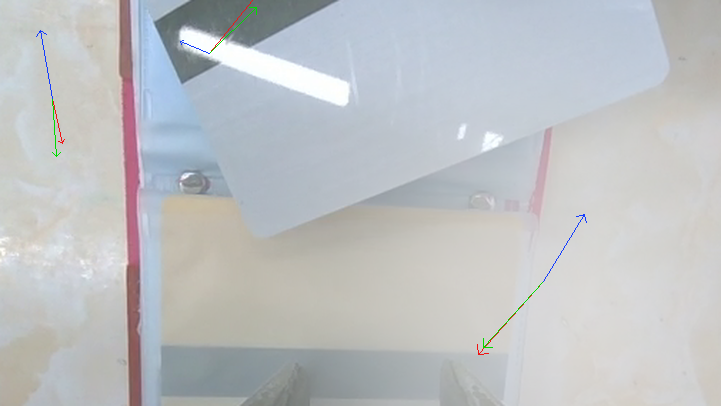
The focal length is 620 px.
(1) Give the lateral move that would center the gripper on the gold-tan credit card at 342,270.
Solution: 0.8 cm to the left.
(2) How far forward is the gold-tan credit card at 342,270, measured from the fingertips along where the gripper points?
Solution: 1.8 cm.
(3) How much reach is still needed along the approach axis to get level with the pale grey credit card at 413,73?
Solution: 1.9 cm.
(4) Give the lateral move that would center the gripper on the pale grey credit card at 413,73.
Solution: 0.8 cm to the right.
